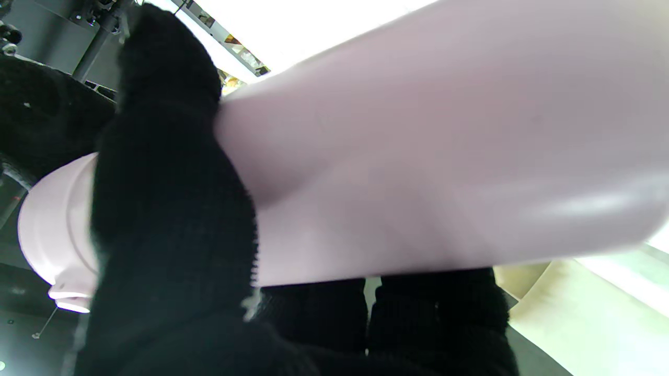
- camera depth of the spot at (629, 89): 5 centimetres
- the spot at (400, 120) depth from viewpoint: 7 centimetres
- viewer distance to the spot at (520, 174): 6 centimetres
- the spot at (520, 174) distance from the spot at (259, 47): 77 centimetres
